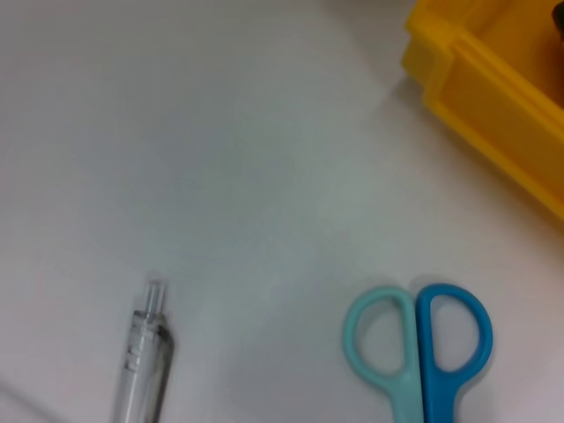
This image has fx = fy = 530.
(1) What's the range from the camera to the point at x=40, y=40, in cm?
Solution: 21.0 cm
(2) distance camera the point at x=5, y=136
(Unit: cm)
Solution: 20.4 cm
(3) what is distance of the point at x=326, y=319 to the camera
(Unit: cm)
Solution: 19.2 cm
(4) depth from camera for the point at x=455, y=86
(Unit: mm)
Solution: 161 mm
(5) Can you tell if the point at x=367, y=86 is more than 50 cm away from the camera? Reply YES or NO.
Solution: NO
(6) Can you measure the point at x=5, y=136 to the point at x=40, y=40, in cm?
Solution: 4.0 cm
